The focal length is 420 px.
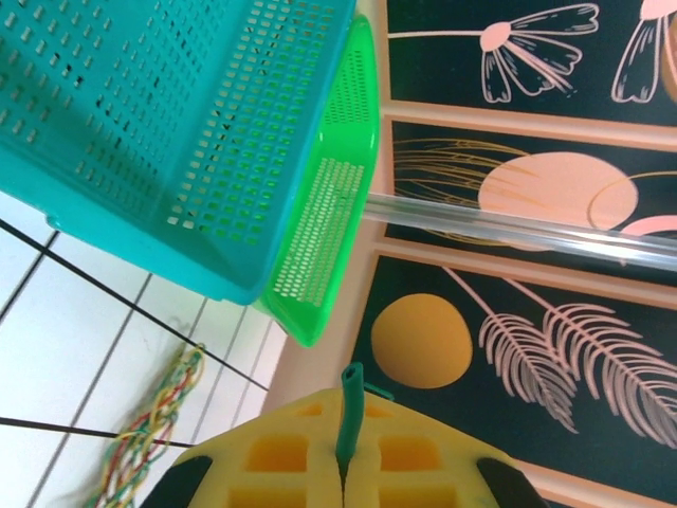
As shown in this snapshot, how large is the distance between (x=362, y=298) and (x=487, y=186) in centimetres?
31.1

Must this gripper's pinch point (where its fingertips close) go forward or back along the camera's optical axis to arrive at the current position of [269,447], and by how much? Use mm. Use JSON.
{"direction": "back", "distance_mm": 22}

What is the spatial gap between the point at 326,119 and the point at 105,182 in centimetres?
42.2

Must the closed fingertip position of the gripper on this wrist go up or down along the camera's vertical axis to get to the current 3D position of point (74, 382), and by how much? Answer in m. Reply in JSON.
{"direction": "down", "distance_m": 0.059}

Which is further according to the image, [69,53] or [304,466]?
[69,53]

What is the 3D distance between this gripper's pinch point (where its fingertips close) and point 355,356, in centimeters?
68.8

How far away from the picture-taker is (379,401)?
8.3 centimetres

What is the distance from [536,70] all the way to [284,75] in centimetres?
34.8

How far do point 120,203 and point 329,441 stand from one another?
29.7 centimetres

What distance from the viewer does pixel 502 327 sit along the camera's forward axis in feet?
2.463

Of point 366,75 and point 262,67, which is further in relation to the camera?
point 366,75

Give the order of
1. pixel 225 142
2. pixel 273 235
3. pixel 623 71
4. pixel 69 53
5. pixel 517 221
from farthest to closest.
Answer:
pixel 517 221 → pixel 623 71 → pixel 225 142 → pixel 273 235 → pixel 69 53

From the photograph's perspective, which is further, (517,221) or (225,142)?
(517,221)

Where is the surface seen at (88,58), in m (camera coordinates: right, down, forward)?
(-0.158, -0.126, 0.264)

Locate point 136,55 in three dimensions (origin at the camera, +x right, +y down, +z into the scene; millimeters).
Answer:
(-143, -144, 297)

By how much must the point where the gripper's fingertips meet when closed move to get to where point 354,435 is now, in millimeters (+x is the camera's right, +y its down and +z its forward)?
(2, -5, -27)

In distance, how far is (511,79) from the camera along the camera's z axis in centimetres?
55.6

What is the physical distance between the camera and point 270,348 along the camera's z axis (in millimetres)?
671

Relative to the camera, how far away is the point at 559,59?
0.513 meters

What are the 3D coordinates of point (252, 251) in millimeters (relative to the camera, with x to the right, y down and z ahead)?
(-68, -4, 339)

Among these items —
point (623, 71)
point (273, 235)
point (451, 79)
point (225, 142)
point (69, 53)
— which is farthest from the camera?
point (451, 79)

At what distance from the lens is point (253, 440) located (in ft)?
0.229

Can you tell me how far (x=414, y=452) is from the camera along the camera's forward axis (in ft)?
0.236

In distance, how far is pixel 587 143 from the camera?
0.611 metres

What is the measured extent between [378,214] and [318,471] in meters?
0.835

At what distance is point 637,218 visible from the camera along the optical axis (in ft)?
2.348

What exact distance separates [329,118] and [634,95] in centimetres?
40.9
